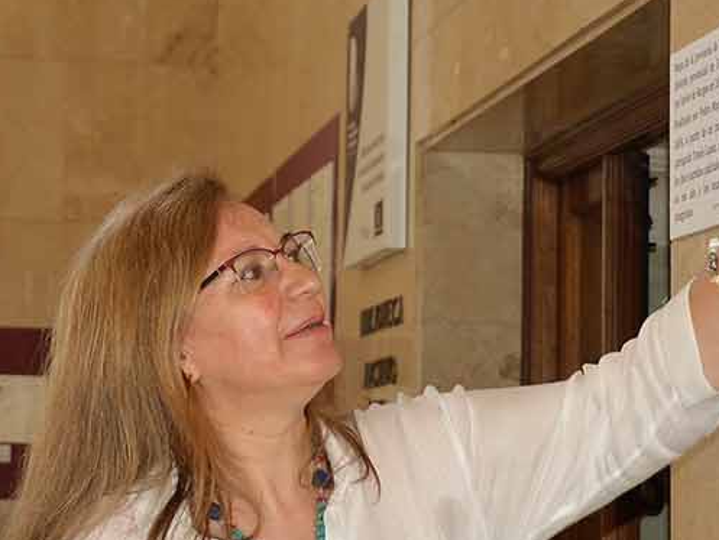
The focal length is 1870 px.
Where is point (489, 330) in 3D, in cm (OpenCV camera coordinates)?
(31, 14, 449)

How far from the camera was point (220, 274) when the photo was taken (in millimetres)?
2504

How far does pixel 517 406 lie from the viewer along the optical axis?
93.6 inches

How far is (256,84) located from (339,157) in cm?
143

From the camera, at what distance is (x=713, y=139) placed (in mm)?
2759

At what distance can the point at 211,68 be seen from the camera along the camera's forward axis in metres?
7.22

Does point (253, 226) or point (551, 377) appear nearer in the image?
point (253, 226)

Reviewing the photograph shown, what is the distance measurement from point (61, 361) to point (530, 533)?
673mm

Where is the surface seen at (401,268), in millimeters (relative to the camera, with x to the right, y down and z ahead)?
(102, -4, 4641)

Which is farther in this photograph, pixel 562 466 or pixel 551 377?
pixel 551 377

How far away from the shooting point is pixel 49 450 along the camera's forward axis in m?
2.47

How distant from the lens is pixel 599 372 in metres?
2.33

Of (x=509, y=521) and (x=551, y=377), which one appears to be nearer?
(x=509, y=521)

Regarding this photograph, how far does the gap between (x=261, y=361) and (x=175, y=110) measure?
484 centimetres

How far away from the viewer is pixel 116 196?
706 centimetres

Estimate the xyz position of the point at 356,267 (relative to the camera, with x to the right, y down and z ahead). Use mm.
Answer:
(-9, -8, 5086)

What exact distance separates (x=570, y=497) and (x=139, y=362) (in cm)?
59

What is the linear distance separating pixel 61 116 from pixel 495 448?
4.94 m

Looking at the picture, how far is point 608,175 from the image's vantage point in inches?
165

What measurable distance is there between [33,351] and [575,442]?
474cm

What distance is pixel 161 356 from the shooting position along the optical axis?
246cm
